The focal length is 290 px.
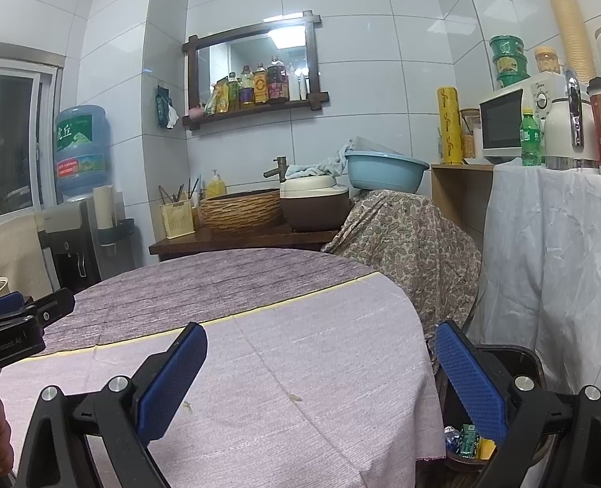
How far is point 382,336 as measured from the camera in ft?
1.149

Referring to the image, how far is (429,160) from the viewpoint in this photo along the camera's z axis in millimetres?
1289

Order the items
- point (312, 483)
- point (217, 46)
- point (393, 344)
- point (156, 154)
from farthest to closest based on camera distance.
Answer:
point (217, 46) > point (156, 154) > point (393, 344) > point (312, 483)

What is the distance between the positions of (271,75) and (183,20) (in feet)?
2.502

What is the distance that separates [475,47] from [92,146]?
1.702 m

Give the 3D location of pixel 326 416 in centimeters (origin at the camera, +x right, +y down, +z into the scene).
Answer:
(2.2, 16.2, 23.3)

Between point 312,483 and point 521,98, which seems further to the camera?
point 521,98

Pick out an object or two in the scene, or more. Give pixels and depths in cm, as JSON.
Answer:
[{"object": "dark bin", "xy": [525, 360], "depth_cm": 41.2}]

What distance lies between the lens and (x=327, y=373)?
296 millimetres

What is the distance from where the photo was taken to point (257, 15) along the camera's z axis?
46.61 inches

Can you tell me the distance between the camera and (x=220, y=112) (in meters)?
1.272

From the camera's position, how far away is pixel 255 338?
379mm

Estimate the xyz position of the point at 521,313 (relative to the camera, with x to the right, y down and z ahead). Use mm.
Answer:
(531, 172, 527)

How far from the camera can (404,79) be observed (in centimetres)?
119.7

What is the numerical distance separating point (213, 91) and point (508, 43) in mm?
1347

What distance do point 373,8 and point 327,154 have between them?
88.4 cm

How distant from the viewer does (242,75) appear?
123.6 centimetres

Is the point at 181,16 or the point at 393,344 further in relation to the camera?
the point at 181,16
